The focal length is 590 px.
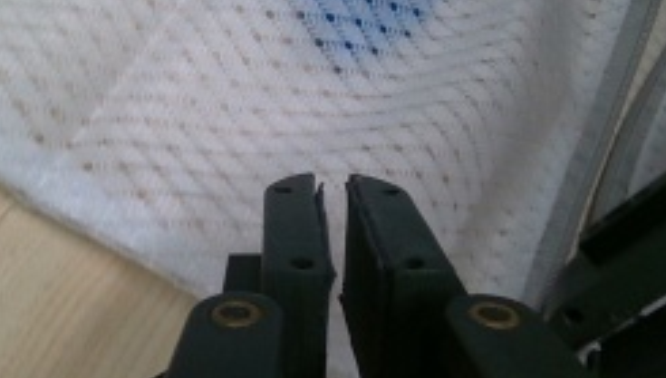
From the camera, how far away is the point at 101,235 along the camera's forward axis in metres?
0.116

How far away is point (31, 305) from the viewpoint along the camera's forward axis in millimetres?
110

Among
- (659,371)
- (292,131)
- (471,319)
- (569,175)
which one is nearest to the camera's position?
(471,319)

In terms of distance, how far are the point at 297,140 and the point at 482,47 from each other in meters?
0.056

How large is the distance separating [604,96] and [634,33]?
0.023 metres

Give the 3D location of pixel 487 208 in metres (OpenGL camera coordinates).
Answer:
(0.038, -0.005, -0.148)

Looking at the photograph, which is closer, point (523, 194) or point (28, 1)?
point (28, 1)

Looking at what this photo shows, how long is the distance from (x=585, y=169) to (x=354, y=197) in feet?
0.325

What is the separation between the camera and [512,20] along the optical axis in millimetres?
160

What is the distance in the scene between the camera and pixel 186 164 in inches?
4.96

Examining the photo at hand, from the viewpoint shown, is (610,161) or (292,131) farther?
(610,161)

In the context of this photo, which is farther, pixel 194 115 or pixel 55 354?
pixel 194 115

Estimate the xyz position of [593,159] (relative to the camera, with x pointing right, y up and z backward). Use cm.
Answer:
(6.9, 0.8, -16.3)

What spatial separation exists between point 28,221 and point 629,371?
0.116 metres

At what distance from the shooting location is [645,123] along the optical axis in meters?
0.167

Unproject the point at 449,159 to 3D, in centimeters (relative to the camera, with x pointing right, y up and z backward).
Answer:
(2.8, 0.7, -14.6)

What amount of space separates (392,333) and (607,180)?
0.381 ft

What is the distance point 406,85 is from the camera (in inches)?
5.91

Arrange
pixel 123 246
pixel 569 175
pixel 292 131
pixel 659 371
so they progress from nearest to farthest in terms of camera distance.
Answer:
pixel 659 371
pixel 123 246
pixel 292 131
pixel 569 175

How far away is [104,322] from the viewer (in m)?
0.114

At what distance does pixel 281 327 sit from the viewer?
61 mm

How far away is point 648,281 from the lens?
0.097m

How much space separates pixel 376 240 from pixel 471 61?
0.094 meters
